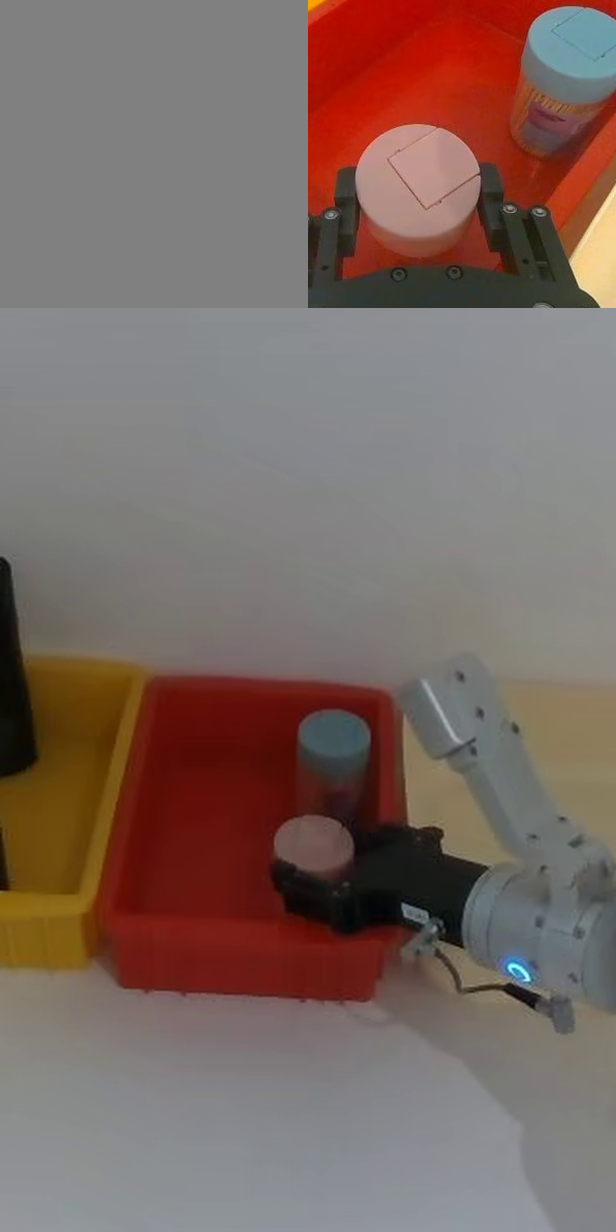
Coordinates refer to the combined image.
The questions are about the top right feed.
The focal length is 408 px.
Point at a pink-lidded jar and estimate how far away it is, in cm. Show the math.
Position in the image: (415, 204)
Edge pixels: (418, 124), (418, 256)
Size in the image = 256 - 124 = 132 px
Real size ≈ 5.3 cm
Distance from the camera = focal length * real size / size in the image = 408 * 5.3 / 132 = 16.4 cm
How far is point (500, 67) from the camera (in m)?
0.291
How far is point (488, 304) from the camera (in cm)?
10.3
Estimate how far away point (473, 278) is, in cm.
11.0
